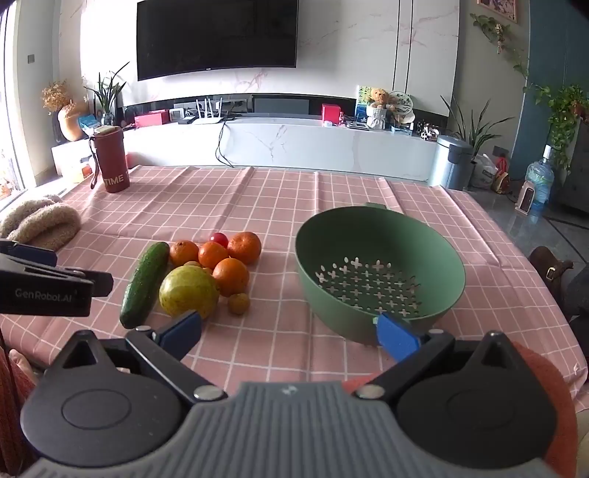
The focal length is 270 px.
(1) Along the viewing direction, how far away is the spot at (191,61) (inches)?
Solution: 59.0 in
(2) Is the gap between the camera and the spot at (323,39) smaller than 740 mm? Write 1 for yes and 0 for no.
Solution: 0
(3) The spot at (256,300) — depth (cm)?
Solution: 32.6 cm
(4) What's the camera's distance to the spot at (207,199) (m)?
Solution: 0.538 m
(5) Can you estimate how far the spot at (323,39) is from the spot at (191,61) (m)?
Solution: 0.911 m
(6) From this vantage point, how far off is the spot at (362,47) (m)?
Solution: 1.480 m
